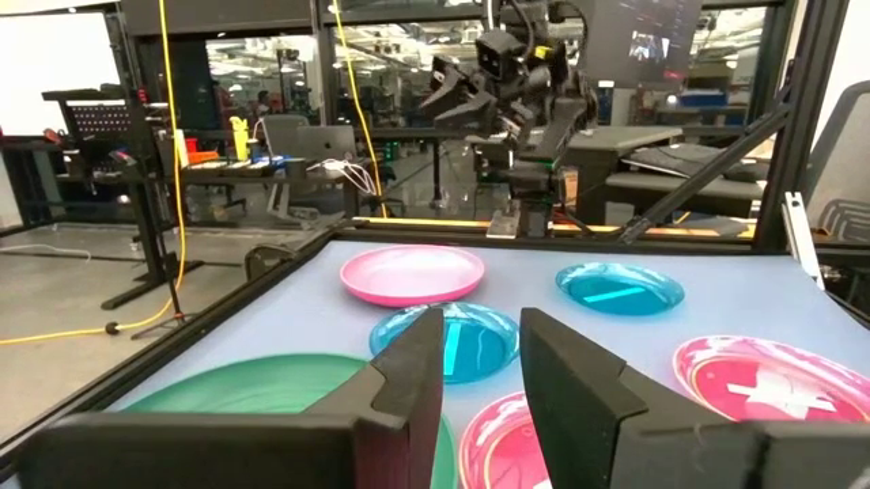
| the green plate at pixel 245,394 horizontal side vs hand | Left |
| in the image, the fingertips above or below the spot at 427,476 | Above |
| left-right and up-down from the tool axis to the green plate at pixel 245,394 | 0.165 metres left, 0.172 metres down |
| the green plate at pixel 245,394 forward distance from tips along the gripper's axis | 0.190 metres |
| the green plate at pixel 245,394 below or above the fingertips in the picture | Below |
